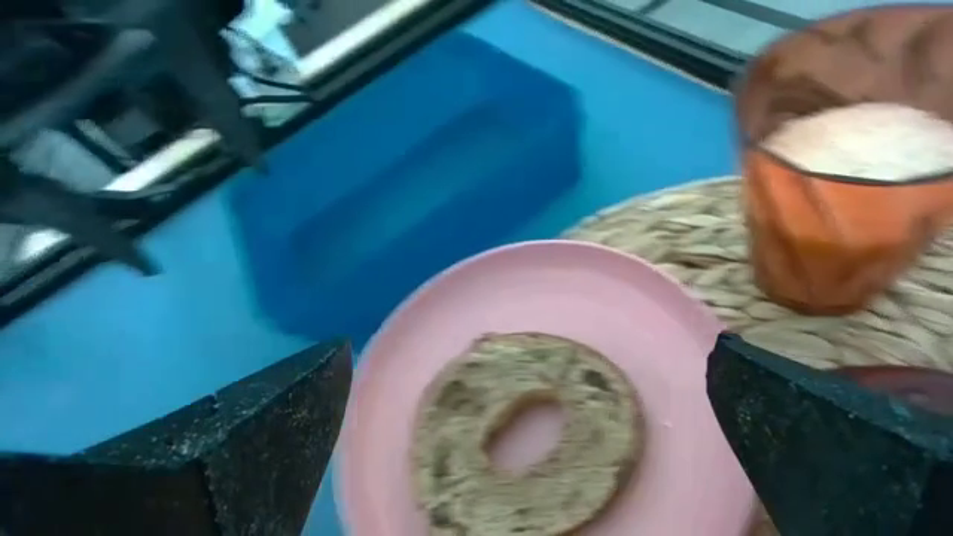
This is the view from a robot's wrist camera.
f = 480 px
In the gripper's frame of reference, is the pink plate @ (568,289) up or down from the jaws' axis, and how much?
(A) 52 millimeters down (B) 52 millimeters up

A

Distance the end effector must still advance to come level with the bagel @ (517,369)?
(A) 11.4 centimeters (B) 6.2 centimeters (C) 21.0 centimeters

A

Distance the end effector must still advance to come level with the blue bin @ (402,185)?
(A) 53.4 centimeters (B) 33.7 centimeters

B

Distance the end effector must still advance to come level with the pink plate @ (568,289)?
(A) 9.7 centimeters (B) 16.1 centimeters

B

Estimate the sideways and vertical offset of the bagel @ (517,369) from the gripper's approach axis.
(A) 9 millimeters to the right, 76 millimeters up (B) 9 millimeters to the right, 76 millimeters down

B

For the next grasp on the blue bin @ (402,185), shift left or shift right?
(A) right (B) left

B

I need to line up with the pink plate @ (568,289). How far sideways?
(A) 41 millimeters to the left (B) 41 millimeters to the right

B

